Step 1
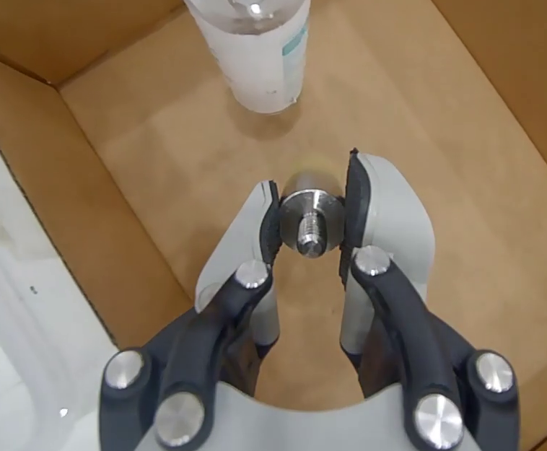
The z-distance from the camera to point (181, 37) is 18.4 cm.
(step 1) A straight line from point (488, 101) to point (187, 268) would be 18.7 cm long.
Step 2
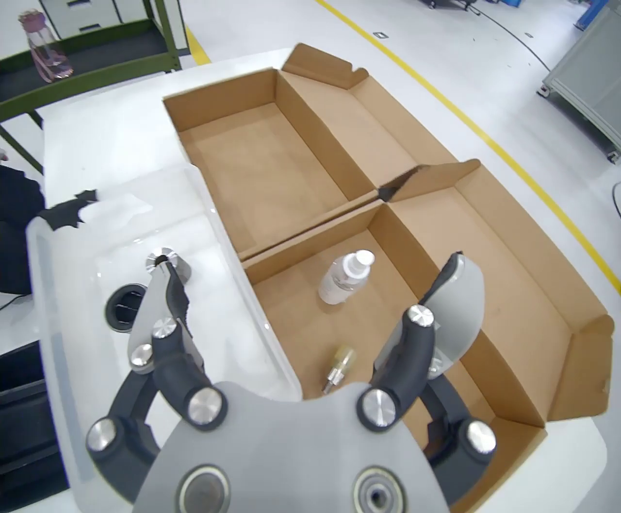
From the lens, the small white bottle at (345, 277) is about 22.8 cm away.
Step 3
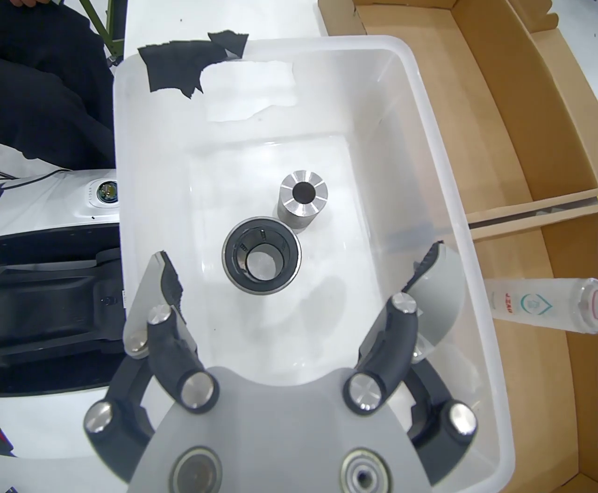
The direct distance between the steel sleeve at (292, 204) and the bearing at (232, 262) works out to 6.3 cm.
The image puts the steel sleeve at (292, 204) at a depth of 17.1 cm.
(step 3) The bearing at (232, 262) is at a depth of 14.3 cm.
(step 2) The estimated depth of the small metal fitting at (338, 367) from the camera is 27.2 cm.
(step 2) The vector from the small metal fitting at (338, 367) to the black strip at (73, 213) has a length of 35.5 cm.
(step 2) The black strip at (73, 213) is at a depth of 25.1 cm.
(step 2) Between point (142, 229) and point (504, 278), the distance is 53.0 cm.
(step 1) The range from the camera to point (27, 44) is 15.9 cm.
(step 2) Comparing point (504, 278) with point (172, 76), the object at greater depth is point (172, 76).
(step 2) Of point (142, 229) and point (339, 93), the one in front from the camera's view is point (142, 229).
